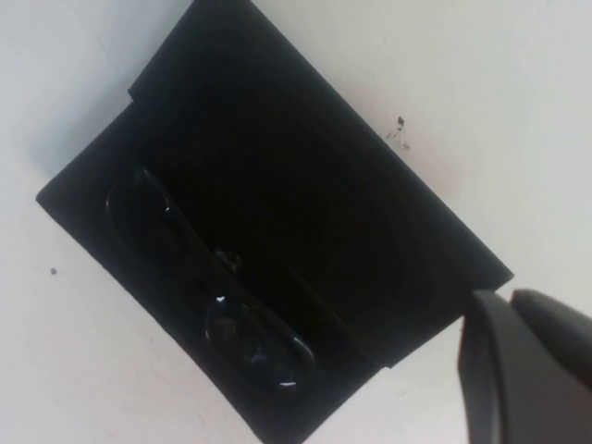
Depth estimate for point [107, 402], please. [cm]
Approximately 29.3 centimetres.
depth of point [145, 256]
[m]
That's 0.258 metres.
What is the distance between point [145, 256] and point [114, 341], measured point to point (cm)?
Straight line: 6.1 centimetres.
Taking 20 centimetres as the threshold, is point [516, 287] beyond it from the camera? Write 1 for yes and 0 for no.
1
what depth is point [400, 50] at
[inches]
11.1 inches.
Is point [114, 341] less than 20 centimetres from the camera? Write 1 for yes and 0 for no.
0
